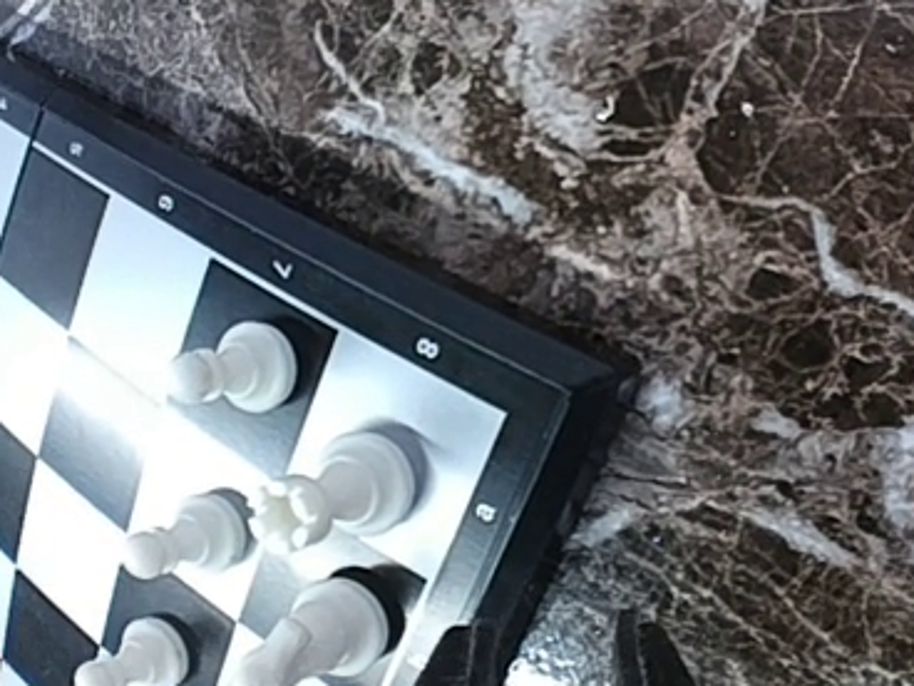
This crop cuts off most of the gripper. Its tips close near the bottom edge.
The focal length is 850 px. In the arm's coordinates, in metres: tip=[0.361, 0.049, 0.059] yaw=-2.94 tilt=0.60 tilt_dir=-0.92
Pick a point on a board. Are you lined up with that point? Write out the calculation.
Board: pixel (8, 257)
Where the gripper would land if lowered vertically: (634, 553)
Error right in the image ≈ -0.141 m
Error up in the image ≈ 0.053 m
Image right, in the arm's axes = (cos(yaw), sin(yaw)) = (cos(-2.94), sin(-2.94)) = (-0.980, -0.200)
Image up, in the arm's axes = (-sin(yaw), cos(yaw)) = (0.200, -0.980)
Move = error right · image right + error up · image up = -0.141 · (-0.980, -0.200) + 0.053 · (0.200, -0.980) = (0.149, -0.024) m
New position = tip + move = (0.361, 0.049) + (0.149, -0.024) = (0.510, 0.025) m
Distance to move = √(0.149² + (-0.024)²) = 0.151 m
Lined up (within 0.02 m)? 0.151 ≥ 0.02, so no
